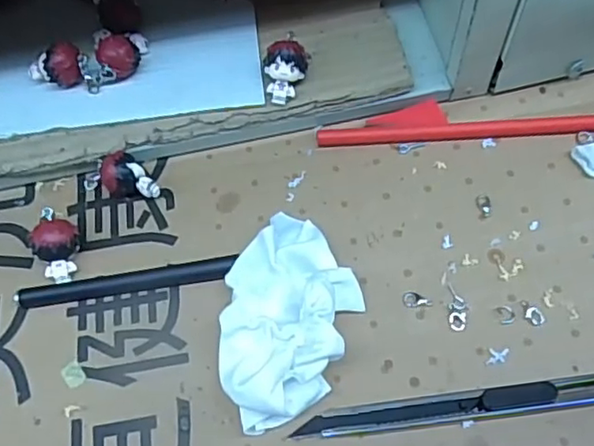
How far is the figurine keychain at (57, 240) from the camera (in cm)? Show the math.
Endpoints: (53, 209), (53, 281)
Physical span ≈ 3.3 cm
Span in the image = 281 - 209 = 72 px
Focal length ≈ 610 px
Distance from the camera = focal length * physical span / span in the image = 610 * 3.3 / 72 = 28.0 cm
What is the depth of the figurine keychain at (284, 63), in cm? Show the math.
Endpoints: (293, 32), (273, 104)
Physical span ≈ 3.6 cm
Span in the image = sqrt((293 - 273)^2 + (104 - 32)^2) = 75 px
Distance from the camera = focal length * physical span / span in the image = 610 * 3.6 / 75 = 29.3 cm
